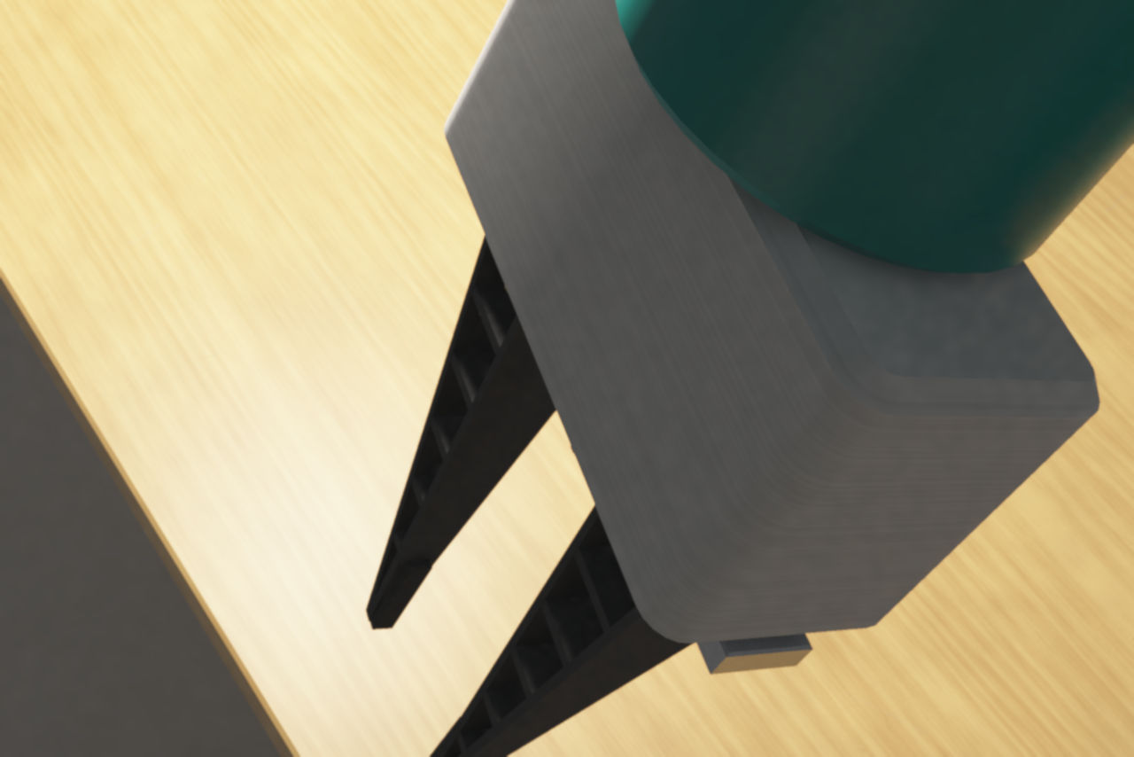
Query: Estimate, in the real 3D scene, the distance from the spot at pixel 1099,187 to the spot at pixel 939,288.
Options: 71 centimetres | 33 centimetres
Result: 71 centimetres
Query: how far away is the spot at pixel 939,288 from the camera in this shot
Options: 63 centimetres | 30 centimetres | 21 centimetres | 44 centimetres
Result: 21 centimetres
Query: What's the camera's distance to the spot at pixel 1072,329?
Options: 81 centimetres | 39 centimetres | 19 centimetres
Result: 81 centimetres
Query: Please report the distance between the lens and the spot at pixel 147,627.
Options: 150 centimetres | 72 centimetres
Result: 150 centimetres
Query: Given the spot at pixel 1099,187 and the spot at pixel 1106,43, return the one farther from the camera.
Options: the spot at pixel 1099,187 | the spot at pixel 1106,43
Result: the spot at pixel 1099,187
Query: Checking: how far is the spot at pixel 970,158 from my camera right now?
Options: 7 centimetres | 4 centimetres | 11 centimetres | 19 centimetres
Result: 19 centimetres
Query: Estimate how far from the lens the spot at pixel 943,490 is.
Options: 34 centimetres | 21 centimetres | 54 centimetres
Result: 21 centimetres
